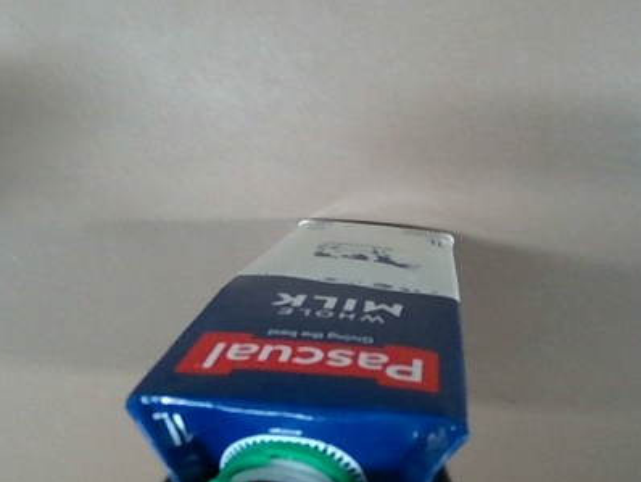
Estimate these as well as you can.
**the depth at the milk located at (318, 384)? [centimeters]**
12.2 centimeters.

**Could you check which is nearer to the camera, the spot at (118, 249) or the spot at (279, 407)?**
The spot at (279, 407).

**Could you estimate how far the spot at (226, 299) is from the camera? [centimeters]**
16.4 centimeters.

